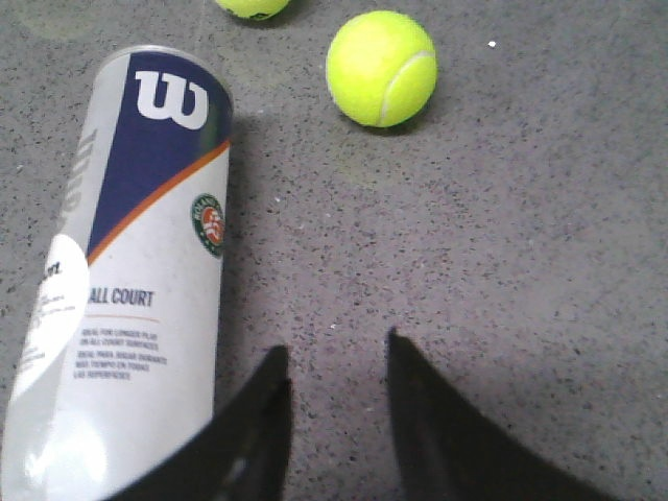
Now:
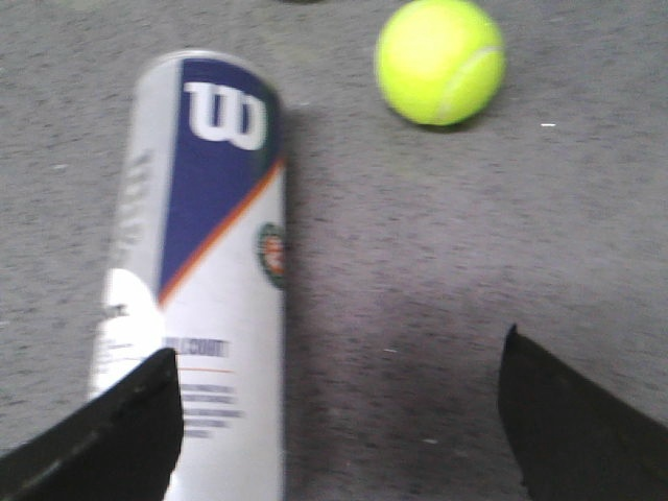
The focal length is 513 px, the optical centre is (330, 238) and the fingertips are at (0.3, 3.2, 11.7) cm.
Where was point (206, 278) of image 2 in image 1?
[136, 236]
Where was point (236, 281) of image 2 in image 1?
[167, 240]
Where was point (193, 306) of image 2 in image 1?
[122, 260]
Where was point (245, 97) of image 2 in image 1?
[193, 85]
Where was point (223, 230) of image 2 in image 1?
[160, 196]
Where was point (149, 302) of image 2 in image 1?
[80, 258]
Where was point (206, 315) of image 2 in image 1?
[134, 269]
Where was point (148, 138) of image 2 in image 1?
[97, 120]
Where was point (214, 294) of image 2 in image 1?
[144, 250]
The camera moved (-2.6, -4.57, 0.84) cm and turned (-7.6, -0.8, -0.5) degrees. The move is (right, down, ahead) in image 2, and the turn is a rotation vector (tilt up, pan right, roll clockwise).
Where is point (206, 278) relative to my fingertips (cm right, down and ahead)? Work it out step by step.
Same point in image 1: (136, 236)
Lens distortion: small
Corrected for the turn = (136, 236) rotated by (7.6, 0.8, 0.5) degrees = (143, 166)
Shift in y = 166 - 278 = -112 px
Pixels from centre = 166 - 238 = -72 px
Depth = (focal length * move down - pixels from centre * move ahead) / shift = (513 * (-4.57) - (-72) * 0.84) / (-112) = (-2344.41 - (-60.48)) / (-112) = -2283.93 / (-112) = 20.4 cm
Right of the camera = (x - centre x) * depth / focal length = (206 - 330) * 20.4 / 513 = -4.9 cm
Down from the camera = (y - centre y) * depth / focal length = (278 - 238) * 20.4 / 513 = 1.6 cm
From the fingertips = (right, down, depth) - fingertips = (-4.9, 1.6, 20.4) - (0.3, 3.2, 11.7) = (-5.2, -1.6, 8.7) cm
Between the fingers? no
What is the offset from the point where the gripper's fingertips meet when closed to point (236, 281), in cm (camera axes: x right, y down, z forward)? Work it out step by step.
Same point in image 1: (167, 240)
Lens distortion: small
Corrected for the turn = (167, 240) rotated by (7.6, 0.8, 0.5) degrees = (174, 170)
Shift in y = 170 - 281 = -111 px
Pixels from centre = 170 - 238 = -68 px
Depth = (focal length * move down - pixels from centre * move ahead) / shift = (513 * (-4.57) - (-68) * 0.84) / (-111) = (-2344.41 - (-57.12)) / (-111) = -2287.29 / (-111) = 20.6 cm
Right of the camera = (x - centre x) * depth / focal length = (236 - 330) * 20.6 / 513 = -3.8 cm
Down from the camera = (y - centre y) * depth / focal length = (281 - 238) * 20.6 / 513 = 1.7 cm
From the fingertips = (right, down, depth) - fingertips = (-3.8, 1.7, 20.6) - (0.3, 3.2, 11.7) = (-4.1, -1.5, 8.9) cm
Between the fingers? no
